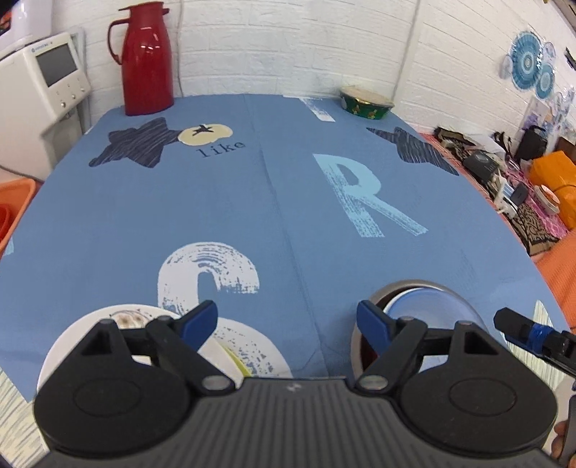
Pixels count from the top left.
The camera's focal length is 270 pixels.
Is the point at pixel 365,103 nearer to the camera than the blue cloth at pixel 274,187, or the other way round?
the blue cloth
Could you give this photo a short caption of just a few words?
Robot gripper over a dining table
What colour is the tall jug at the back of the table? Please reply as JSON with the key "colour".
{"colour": "red"}
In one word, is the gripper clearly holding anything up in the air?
No
